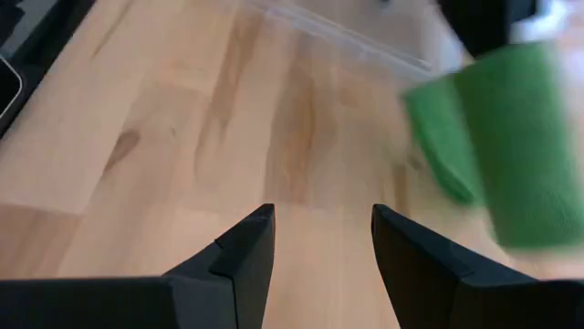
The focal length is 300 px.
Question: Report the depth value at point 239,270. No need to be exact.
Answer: Depth: 63 mm.

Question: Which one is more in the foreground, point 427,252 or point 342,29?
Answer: It's point 427,252.

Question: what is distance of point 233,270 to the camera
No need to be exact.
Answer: It's about 62 mm away.

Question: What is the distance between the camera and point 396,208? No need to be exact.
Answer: It's about 199 mm away.

